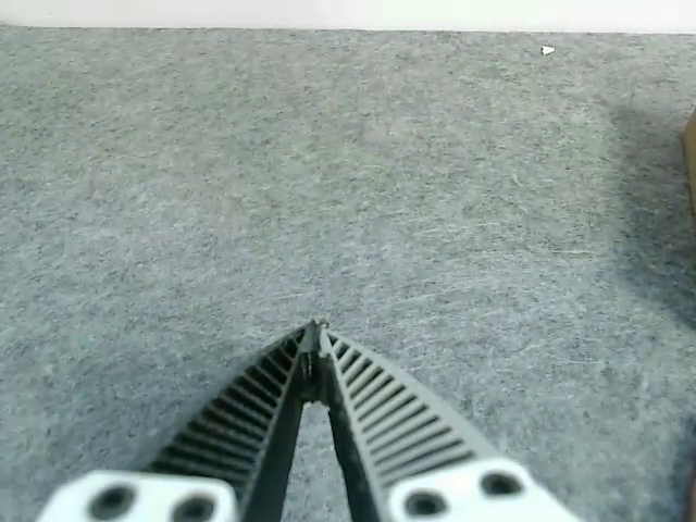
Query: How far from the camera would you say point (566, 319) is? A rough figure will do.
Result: 9 inches
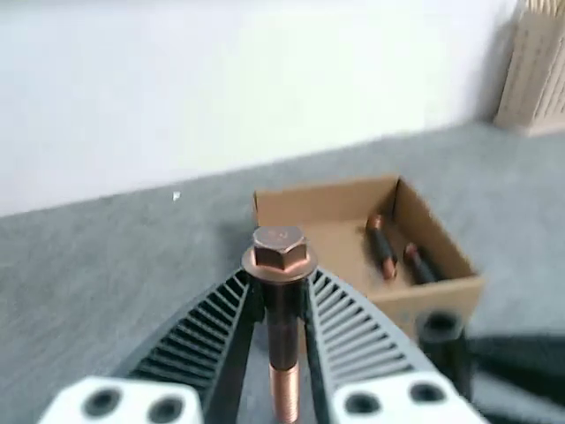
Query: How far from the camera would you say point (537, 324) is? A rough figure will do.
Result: 13 inches
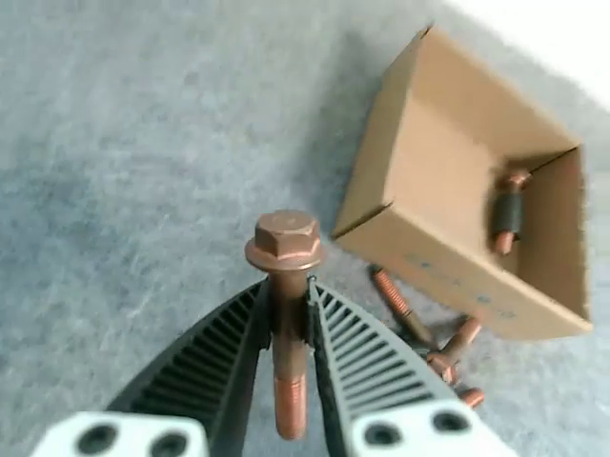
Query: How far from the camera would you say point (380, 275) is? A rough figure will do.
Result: 10 inches
